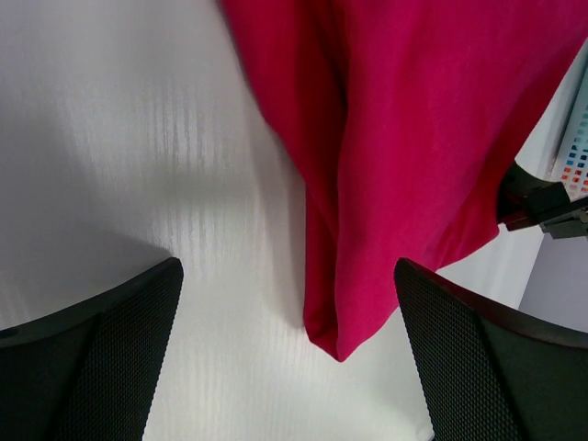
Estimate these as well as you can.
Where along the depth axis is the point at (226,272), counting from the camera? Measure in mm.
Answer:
Maybe 171mm.
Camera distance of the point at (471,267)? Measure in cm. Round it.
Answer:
Around 42cm.
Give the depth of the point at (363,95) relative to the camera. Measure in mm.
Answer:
Looks like 137mm.
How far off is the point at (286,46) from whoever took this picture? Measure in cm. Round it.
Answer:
14cm, roughly.
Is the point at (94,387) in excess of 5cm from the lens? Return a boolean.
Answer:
true
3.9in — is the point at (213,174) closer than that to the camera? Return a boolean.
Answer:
false
